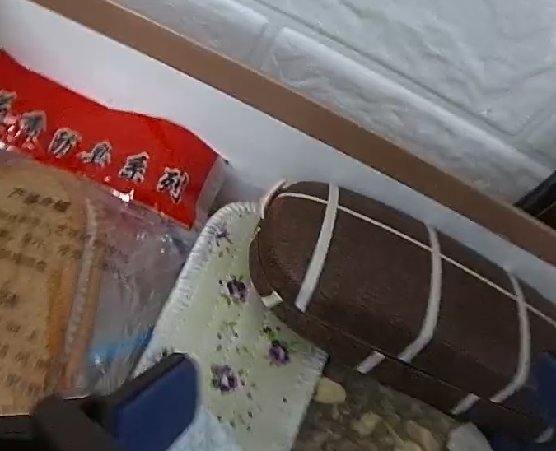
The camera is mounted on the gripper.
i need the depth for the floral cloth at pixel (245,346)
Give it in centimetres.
18.9
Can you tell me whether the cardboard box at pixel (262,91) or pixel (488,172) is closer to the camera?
cardboard box at pixel (262,91)
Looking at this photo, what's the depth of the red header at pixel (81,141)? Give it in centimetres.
21.3
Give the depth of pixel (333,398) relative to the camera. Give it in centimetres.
18.9
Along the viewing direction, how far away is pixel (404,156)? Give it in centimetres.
20.3
